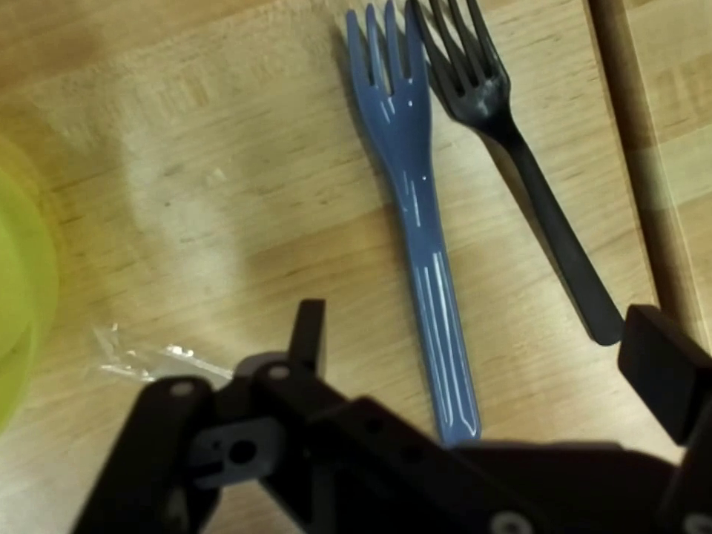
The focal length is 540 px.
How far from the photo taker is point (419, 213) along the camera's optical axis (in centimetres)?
19.6

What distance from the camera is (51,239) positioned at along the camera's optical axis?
193 mm

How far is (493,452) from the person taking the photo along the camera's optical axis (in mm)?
94

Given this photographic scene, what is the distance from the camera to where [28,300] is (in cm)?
19.4

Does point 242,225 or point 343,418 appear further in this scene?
point 242,225

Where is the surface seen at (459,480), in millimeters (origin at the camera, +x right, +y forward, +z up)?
(15, 76, -30)

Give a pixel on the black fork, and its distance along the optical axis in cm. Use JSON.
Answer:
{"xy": [533, 177], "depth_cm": 20.1}

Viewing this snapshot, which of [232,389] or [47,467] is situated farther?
[47,467]

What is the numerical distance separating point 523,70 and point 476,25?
0.082ft

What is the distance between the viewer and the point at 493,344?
0.714ft

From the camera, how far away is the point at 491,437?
8.91 inches

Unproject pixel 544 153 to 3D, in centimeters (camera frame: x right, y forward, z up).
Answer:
(7.2, 20.5, 4.3)

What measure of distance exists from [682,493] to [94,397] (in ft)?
0.637

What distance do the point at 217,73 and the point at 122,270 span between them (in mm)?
77

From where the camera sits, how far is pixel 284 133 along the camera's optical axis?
194mm

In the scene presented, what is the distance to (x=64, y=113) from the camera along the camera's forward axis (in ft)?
0.610

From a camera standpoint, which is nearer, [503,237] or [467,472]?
[467,472]

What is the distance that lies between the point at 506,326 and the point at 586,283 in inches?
1.40
